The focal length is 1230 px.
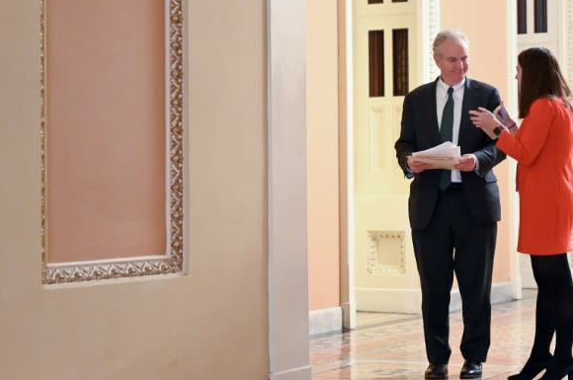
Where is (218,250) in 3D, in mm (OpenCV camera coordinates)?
(-229, 204, 4178)

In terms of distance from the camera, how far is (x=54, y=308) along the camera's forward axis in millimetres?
3508

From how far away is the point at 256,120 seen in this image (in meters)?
4.36

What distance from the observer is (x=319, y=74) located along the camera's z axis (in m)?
7.39

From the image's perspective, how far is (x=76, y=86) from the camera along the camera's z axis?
3635 mm

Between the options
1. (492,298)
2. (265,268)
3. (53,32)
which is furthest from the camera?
(492,298)

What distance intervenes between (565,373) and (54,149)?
2.41m

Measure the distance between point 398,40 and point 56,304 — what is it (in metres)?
5.35

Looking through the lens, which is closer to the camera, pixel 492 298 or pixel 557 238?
pixel 557 238

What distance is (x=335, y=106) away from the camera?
759cm

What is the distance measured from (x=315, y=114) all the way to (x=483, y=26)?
260 cm

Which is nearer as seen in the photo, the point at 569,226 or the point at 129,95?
the point at 129,95

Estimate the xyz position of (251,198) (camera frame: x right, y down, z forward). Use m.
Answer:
(-0.12, 0.03, 4.33)

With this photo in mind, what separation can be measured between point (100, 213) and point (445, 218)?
1.90 m

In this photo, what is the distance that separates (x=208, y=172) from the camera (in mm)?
4129

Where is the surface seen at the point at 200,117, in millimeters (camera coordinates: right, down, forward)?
(-287, -239, 4085)

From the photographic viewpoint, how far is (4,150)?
335 centimetres

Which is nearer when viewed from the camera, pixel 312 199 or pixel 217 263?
pixel 217 263

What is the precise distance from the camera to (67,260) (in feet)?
11.8

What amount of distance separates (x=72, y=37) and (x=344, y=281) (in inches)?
163

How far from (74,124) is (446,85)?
211 centimetres

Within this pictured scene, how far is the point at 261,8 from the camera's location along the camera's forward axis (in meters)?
4.40

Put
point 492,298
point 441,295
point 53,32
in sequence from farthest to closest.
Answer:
1. point 492,298
2. point 441,295
3. point 53,32
